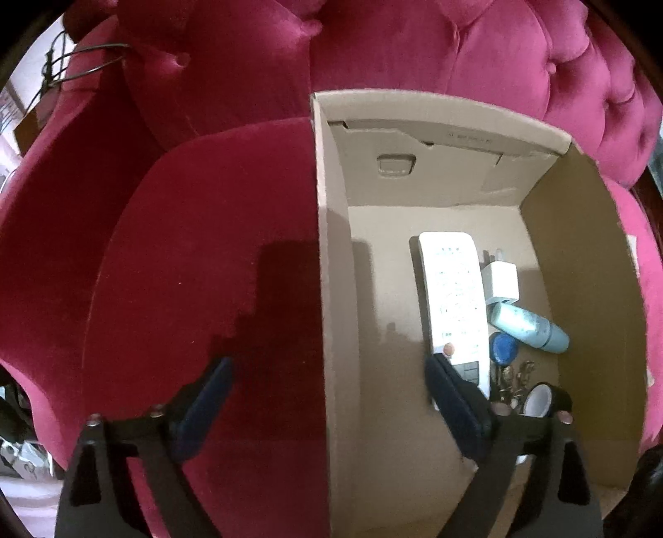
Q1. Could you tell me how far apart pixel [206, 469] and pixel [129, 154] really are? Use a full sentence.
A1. In the real scene, pixel [206, 469] and pixel [129, 154] are separated by 41.7 cm, point to point.

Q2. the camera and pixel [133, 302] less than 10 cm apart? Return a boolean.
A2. False

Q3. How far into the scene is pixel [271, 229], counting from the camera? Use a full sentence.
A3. The z-distance from the camera to pixel [271, 229] is 22.8 cm.

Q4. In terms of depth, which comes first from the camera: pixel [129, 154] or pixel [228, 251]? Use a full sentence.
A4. Looking at pixel [129, 154] and pixel [228, 251], the camera sits closer to pixel [228, 251].

